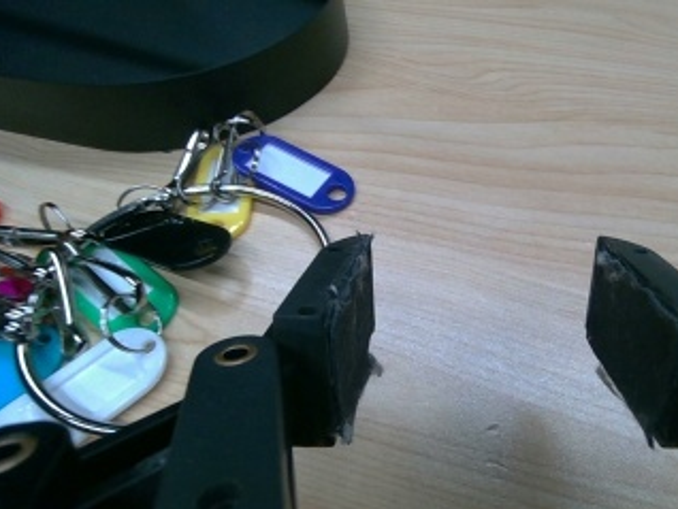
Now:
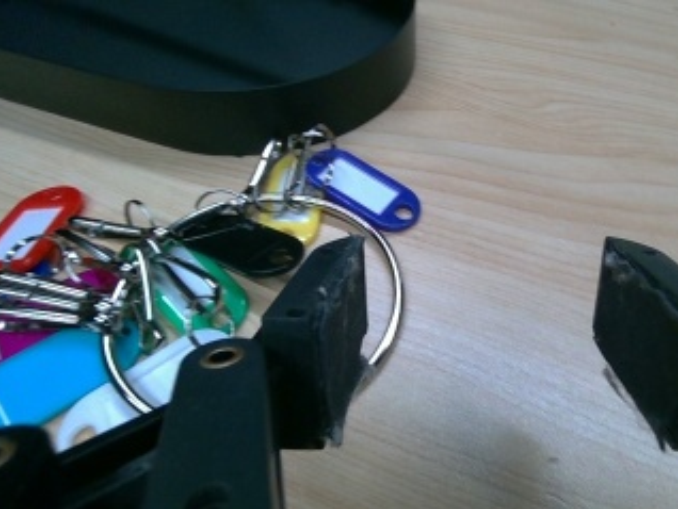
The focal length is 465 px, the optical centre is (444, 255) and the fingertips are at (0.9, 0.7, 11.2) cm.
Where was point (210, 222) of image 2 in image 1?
[133, 220]
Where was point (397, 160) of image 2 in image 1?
[330, 142]
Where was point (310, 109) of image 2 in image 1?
[235, 95]
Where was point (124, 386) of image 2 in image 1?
[43, 396]
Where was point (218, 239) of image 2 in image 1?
[143, 236]
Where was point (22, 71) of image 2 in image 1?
out of view
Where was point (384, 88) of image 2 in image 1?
[316, 70]
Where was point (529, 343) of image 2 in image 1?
[468, 314]
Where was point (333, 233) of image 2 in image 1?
[266, 220]
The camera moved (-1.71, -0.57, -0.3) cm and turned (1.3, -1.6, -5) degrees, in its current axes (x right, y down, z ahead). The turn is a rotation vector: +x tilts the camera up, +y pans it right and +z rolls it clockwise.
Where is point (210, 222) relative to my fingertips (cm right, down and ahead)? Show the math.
In image 1: (133, 220)
Lens distortion: small
Without the rotation = (133, 220) rotated by (-1.3, 1.6, 5) degrees = (156, 205)
Parallax in x = 156 - 210 = -54 px
Pixels from centre = 156 - 444 = -288 px
Depth = (focal length * move right - pixels from centre * move ahead) / parallax = (465 * (-1.71) - (-288) * (-0.3)) / (-54) = (-795.15 - 86.4) / (-54) = -881.55 / (-54) = 16.3 cm
Right of the camera = (x - centre x) * depth / focal length = (210 - 444) * 16.3 / 465 = -8.2 cm
Down from the camera = (y - centre y) * depth / focal length = (222 - 255) * 16.3 / 465 = -1.2 cm
From the fingertips = (right, down, depth) - fingertips = (-8.2, -1.2, 16.3) - (0.9, 0.7, 11.2) = (-9.1, -1.9, 5.1) cm
Is that point where the fingertips would close? no
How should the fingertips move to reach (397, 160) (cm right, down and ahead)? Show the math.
In image 1: (330, 142)
Lens distortion: small
Without the rotation = (330, 142) rotated by (-1.3, 1.6, 5) degrees = (354, 145)
Parallax in x = 354 - 397 = -43 px
Pixels from centre = 354 - 444 = -90 px
Depth = (focal length * move right - pixels from centre * move ahead) / parallax = (465 * (-1.71) - (-90) * (-0.3)) / (-43) = (-795.15 - 27) / (-43) = -822.15 / (-43) = 19.1 cm
Right of the camera = (x - centre x) * depth / focal length = (397 - 444) * 19.1 / 465 = -1.9 cm
Down from the camera = (y - centre y) * depth / focal length = (160 - 255) * 19.1 / 465 = -3.9 cm
From the fingertips = (right, down, depth) - fingertips = (-1.9, -3.9, 19.1) - (0.9, 0.7, 11.2) = (-2.8, -4.6, 7.9) cm
Is that point where the fingertips would close? no
